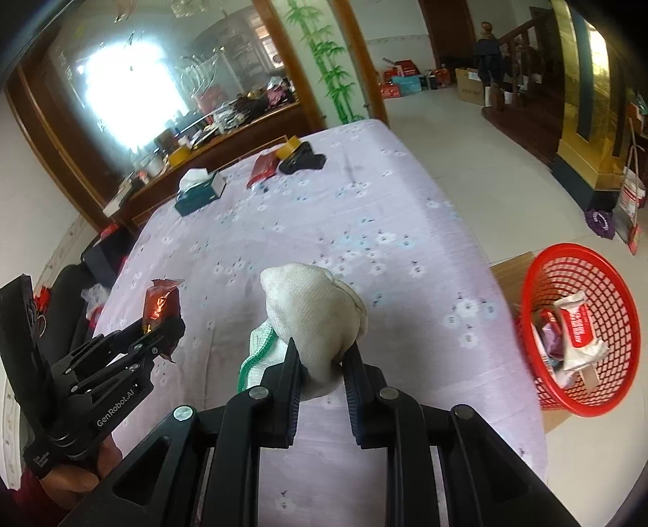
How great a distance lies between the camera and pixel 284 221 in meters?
0.442

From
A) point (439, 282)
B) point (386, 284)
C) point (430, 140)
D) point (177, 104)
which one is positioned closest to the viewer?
point (439, 282)

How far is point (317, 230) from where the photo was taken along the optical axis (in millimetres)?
393

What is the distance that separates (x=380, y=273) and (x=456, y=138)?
7.551ft

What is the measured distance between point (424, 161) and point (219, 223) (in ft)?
5.808

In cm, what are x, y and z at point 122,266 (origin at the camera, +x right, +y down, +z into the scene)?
(-109.9, -7.3, 106.8)

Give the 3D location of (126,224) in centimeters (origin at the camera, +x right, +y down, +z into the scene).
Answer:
(-113.9, -32.7, 112.1)

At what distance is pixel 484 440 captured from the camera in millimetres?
47

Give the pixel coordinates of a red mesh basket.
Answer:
[608,389]

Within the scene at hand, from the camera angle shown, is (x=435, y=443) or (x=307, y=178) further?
(x=307, y=178)

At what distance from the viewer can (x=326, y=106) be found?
34.62 inches

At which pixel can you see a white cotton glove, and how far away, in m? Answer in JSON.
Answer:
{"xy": [316, 316], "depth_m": 0.100}

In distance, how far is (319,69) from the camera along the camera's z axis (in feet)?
2.429

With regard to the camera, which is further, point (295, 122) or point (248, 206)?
point (295, 122)

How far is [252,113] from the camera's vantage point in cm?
76.0

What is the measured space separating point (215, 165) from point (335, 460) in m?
1.043

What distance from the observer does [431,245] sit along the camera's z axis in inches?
11.64

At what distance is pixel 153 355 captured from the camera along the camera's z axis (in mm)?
141

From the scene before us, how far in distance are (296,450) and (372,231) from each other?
29.9cm
